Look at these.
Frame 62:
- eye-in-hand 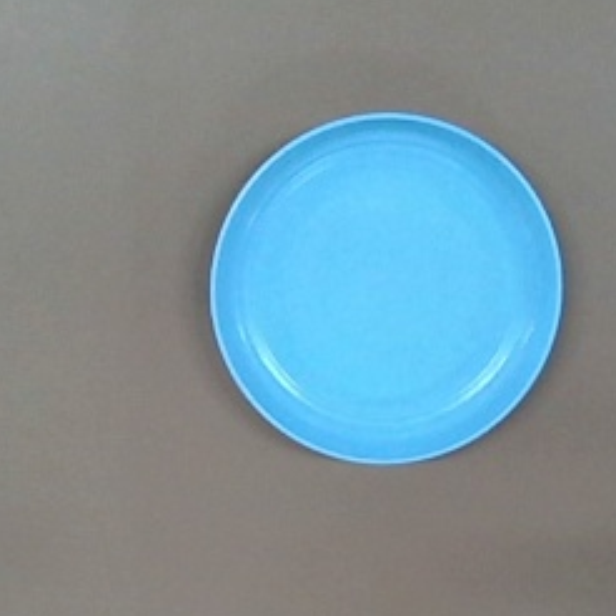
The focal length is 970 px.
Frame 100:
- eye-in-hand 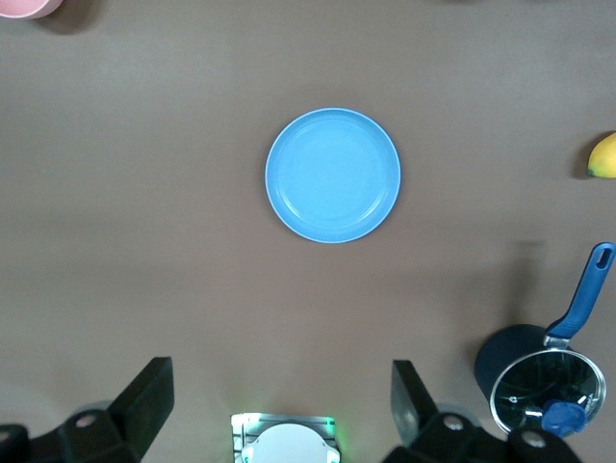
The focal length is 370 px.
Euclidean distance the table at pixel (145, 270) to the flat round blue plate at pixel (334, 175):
35.1 centimeters
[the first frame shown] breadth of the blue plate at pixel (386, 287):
20.0 centimeters
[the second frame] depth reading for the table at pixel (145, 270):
61.8 centimeters
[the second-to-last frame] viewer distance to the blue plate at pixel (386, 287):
55.7 centimeters
